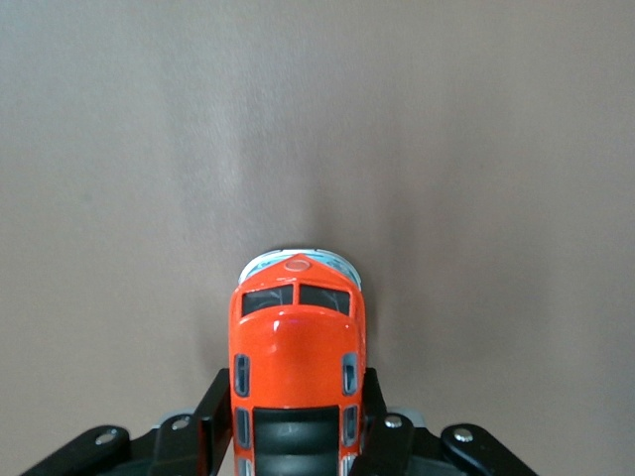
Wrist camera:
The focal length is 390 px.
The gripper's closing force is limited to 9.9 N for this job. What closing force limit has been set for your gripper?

9.9 N

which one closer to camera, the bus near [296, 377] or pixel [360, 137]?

The bus near [296, 377]

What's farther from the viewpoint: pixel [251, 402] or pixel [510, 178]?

Pixel [510, 178]

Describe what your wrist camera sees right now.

An orange toy vehicle with dark windows sits at the bottom centre of the view, between two black gripper fingers. Behind it is a plain greyish-beige surface with soft shadows and no other objects.

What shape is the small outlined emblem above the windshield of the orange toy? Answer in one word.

Oval

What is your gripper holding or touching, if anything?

An orange toy vehicle

